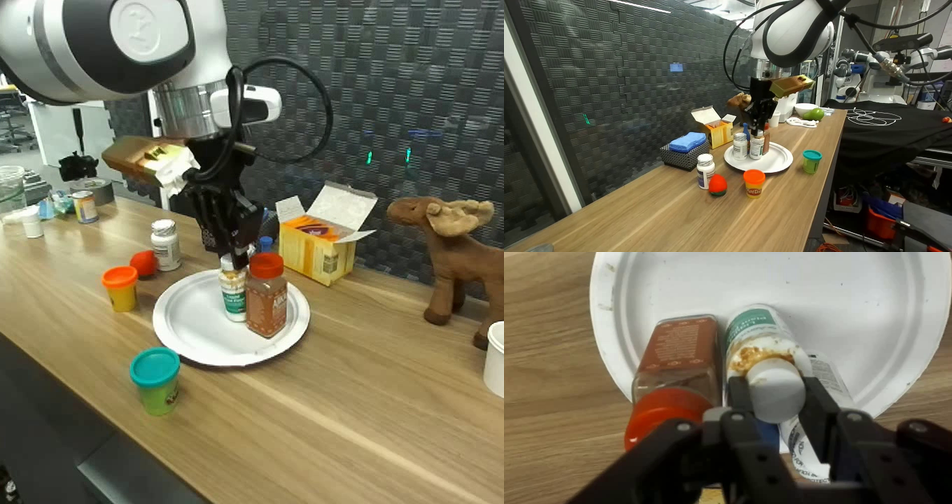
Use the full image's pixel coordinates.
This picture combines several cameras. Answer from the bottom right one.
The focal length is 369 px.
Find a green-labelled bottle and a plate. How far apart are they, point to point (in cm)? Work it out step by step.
Green-labelled bottle: pixel (765, 352), depth ≈ 17.2 cm
Plate: pixel (777, 258), depth ≈ 23.0 cm
Gap in the image plane ≈ 6.1 cm
Depth gap = 23.0 - 17.2 = 5.8 cm
Distance = sqrt(gap in the image plane^2 + depth gap^2) = sqrt(6.1^2 + 5.8^2) = 8.4 cm
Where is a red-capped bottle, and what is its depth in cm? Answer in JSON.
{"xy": [677, 377], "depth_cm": 17.9}
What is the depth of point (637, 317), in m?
0.246
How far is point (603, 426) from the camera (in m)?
0.299
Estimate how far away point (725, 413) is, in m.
0.130
